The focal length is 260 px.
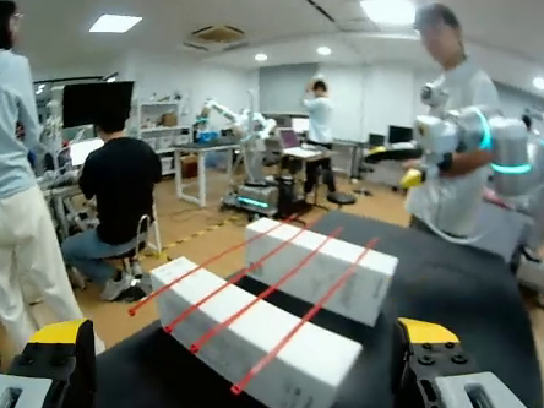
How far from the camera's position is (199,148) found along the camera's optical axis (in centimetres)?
296.6

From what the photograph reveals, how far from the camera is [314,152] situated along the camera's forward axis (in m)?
2.69

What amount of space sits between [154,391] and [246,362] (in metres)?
0.14

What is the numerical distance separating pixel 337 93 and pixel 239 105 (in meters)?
2.32

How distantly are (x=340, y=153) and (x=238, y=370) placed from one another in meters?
5.28

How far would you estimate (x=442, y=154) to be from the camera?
17.59 inches

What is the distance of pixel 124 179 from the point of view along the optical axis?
1.22 m

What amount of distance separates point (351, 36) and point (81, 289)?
4.51 m

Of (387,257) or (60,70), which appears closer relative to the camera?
(387,257)

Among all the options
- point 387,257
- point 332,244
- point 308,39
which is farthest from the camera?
point 308,39

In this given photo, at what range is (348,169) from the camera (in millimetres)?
5087

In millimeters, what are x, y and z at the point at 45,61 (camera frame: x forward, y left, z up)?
(2767, 3939, 2653)

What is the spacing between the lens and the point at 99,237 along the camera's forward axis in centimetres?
123.4

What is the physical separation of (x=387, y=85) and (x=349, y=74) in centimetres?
86.3

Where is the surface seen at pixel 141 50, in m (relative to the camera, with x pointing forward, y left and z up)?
(3.745, 2.320, 2.880)

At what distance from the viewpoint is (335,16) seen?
2.78 m

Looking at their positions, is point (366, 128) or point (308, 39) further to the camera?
point (366, 128)

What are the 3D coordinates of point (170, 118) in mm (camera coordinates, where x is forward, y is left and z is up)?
(4383, 1844, 1616)

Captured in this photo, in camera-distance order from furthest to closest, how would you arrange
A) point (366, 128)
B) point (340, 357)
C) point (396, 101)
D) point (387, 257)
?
point (366, 128), point (396, 101), point (387, 257), point (340, 357)

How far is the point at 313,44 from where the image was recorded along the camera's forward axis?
3910mm

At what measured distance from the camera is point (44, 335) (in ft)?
0.19

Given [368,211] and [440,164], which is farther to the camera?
[368,211]

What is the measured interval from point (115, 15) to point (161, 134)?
8.033ft
